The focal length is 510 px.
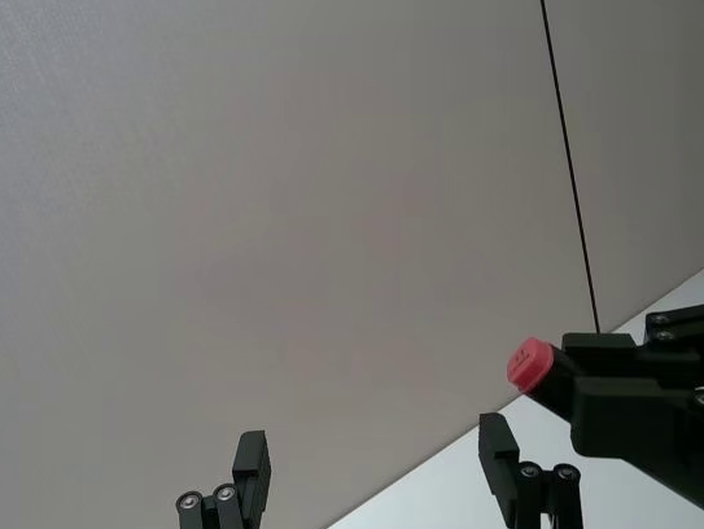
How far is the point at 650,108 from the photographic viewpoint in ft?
1.590

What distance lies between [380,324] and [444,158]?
0.133 meters

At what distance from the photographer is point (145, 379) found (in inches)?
11.96

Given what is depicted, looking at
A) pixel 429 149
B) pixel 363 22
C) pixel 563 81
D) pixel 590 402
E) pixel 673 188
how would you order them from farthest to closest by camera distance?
pixel 673 188
pixel 563 81
pixel 429 149
pixel 363 22
pixel 590 402

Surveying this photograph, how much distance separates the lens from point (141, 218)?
0.294 metres

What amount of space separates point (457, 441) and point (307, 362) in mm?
156

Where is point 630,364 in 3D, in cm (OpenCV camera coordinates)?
(7.0, 2.5, 12.8)

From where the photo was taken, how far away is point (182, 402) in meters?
0.315

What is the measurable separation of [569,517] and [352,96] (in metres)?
0.283

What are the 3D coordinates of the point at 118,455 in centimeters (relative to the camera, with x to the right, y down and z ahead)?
(-13.9, 11.4, 30.0)

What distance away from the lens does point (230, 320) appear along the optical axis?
0.324 metres

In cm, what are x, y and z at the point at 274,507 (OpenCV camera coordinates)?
(-5.3, 16.7, 34.8)

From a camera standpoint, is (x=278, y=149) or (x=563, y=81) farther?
(x=563, y=81)

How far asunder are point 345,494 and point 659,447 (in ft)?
1.007

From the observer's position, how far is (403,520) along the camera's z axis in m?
0.354

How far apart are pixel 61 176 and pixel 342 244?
6.84 inches

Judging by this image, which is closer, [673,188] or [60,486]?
[60,486]

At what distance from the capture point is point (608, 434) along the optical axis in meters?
0.110

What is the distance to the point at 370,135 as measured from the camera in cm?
35.5

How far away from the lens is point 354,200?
0.355m

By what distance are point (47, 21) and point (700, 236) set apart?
2.021 feet

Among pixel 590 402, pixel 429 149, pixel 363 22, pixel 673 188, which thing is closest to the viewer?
pixel 590 402
